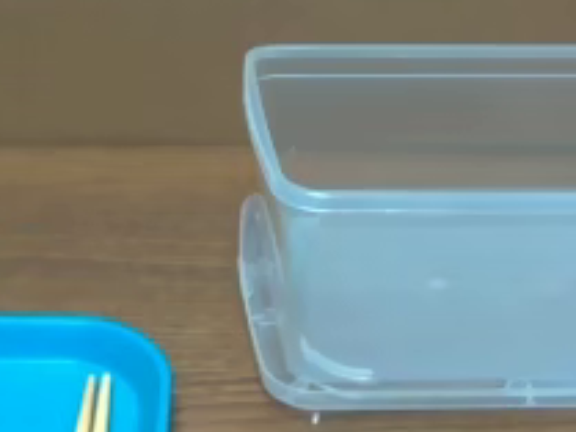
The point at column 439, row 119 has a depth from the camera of 20 inches.
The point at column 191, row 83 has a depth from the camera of 24 inches.
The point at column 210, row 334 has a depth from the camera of 17 inches.
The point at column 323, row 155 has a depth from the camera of 20 inches.
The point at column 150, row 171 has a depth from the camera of 24 inches.
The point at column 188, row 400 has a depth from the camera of 16 inches.
